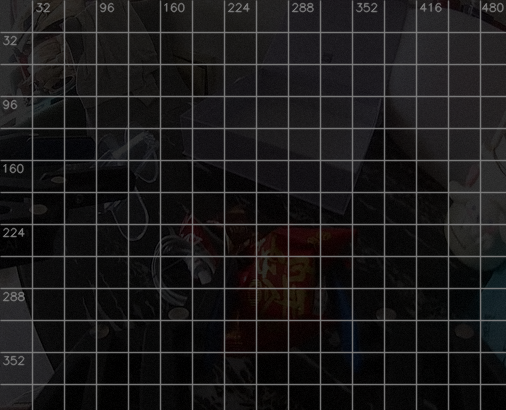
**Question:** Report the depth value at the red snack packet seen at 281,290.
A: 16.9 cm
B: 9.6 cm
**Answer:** B

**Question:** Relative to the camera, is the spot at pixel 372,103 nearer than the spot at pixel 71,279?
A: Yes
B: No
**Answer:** B

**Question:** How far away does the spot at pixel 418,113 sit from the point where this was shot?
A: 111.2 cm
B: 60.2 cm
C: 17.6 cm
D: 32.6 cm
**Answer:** D

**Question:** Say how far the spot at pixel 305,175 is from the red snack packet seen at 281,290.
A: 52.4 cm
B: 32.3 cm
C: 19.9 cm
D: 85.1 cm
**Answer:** C

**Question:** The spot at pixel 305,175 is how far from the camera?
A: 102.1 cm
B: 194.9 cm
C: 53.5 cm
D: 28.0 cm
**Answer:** D

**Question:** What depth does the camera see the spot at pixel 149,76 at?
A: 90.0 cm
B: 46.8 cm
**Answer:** A

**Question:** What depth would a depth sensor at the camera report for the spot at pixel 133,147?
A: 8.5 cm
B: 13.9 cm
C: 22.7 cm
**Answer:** B

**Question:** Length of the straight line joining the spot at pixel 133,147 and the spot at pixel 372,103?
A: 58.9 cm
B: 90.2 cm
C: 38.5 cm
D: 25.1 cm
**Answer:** C

